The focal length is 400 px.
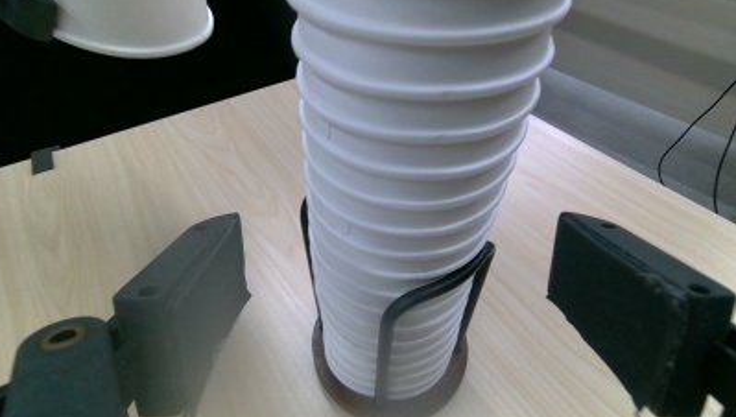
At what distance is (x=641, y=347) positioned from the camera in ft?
0.236

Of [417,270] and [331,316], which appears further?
[331,316]

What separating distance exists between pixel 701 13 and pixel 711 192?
550 mm

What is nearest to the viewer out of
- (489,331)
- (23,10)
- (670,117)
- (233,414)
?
(23,10)

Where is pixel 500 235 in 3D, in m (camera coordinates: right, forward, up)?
(0.120, 0.364, -0.024)

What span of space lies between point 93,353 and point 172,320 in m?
0.011

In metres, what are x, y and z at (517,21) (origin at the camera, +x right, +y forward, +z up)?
(0.038, 0.103, 0.048)

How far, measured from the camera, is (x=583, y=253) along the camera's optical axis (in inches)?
3.38

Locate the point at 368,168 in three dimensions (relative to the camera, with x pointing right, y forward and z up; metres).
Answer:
(0.000, 0.132, 0.013)

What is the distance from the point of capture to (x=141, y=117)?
1037 millimetres

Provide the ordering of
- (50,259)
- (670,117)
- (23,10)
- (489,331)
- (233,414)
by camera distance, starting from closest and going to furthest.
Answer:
(23,10), (233,414), (489,331), (50,259), (670,117)

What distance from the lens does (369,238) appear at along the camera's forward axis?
155 mm

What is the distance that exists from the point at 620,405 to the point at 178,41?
0.338 metres

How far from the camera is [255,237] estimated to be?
36.1cm

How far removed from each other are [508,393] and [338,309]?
0.144m

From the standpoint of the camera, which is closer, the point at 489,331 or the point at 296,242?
the point at 489,331

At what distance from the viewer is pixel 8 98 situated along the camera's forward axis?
34.00 inches

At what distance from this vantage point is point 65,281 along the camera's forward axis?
1.072ft

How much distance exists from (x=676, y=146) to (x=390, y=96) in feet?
5.107

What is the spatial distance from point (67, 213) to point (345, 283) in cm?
35.0

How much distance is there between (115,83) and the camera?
951 millimetres

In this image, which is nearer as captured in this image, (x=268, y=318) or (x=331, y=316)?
(x=331, y=316)

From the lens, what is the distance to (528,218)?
379 mm
